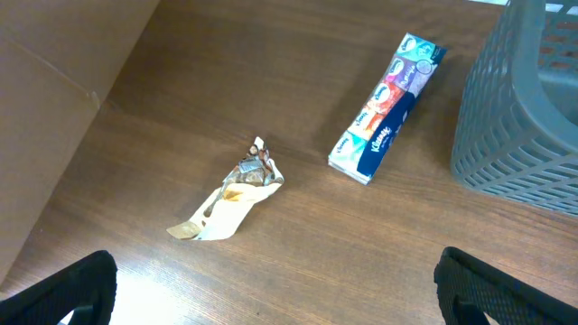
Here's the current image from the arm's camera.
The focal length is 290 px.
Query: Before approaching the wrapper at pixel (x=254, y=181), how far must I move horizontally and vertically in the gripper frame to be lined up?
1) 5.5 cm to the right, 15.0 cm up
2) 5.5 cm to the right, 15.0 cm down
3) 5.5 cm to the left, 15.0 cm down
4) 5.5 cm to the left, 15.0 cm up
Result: 3
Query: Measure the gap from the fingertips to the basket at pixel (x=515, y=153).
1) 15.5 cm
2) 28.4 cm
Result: 2
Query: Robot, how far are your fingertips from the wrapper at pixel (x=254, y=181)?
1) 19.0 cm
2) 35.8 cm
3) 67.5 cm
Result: 2
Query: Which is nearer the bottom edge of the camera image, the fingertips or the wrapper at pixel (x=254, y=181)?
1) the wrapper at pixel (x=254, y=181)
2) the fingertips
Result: 2
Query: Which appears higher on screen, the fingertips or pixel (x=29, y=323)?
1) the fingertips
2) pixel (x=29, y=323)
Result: 1
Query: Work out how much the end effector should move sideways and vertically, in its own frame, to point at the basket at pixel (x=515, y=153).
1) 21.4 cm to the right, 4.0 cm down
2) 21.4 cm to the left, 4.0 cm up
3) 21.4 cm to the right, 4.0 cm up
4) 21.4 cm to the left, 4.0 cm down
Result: 1
